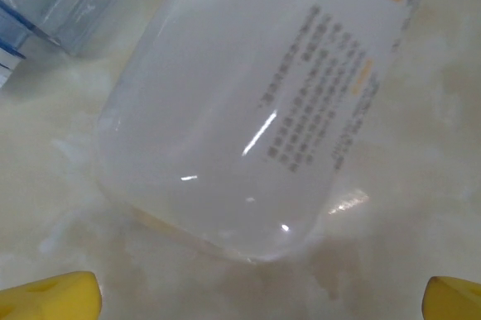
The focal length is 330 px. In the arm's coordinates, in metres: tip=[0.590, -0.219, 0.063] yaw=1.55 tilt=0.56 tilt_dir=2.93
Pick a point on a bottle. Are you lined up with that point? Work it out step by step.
Bottle: pixel (230, 120)
Where the gripper would land: (250, 266)
Error right in the picture ~ -0.011 m
Error up in the picture ~ 0.042 m
Picture right, in the arm's axes = (cos(yaw), sin(yaw)) = (cos(1.55), sin(1.55)) = (0.021, 1.000)
Picture up, in the arm's axes = (-sin(yaw), cos(yaw)) = (-1.000, 0.021)
Move = error right * picture right + error up * picture up = -0.011 * (0.021, 1.000) + 0.042 * (-1.000, 0.021) = (-0.042, -0.010) m
Target = tip + move = (0.590, -0.219) + (-0.042, -0.010) = (0.548, -0.229) m
Length of the move = sqrt((-0.042)**2 + (-0.010)**2) = 0.043 m
Lined up (within 0.02 m)? 0.043 >= 0.02, so no
